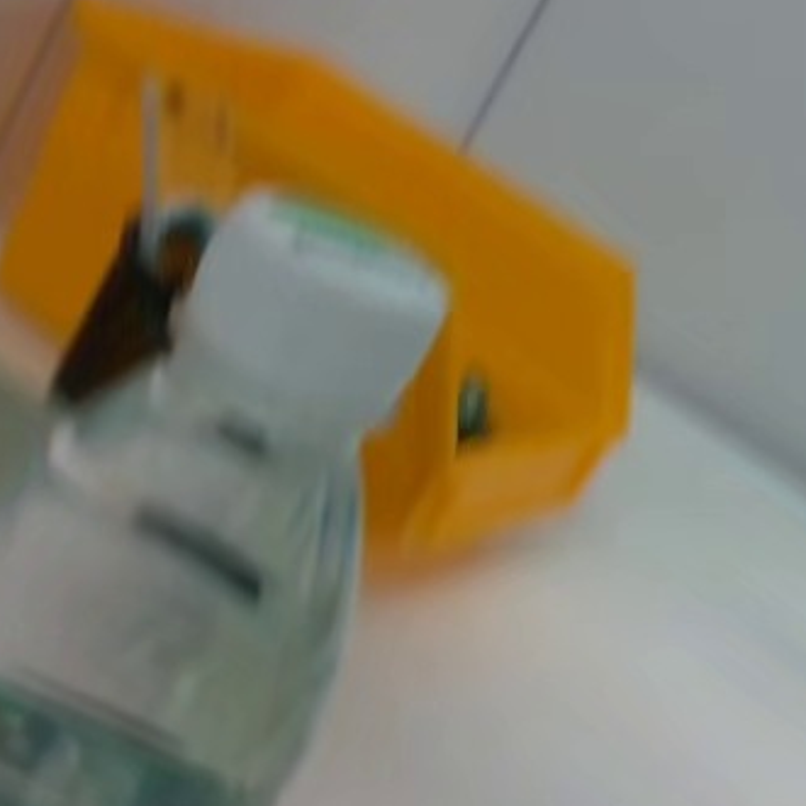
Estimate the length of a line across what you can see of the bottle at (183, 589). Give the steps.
True size: about 5.0 cm
Opposite edges: (3, 497), (335, 667)
Apparent size = sqrt((335 - 3)^2 + (667 - 497)^2) = 373 px
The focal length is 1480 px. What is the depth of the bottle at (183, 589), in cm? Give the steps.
Depth = focal length * true size / apparent size = 1480 * 5.0 / 373 = 19.8 cm
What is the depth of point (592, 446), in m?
0.57
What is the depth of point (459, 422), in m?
0.57
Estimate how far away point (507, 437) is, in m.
0.59
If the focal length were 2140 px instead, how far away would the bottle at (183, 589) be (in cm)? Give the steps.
Depth = focal length * true size / apparent size = 2140 * 5.0 / 373 = 28.7 cm
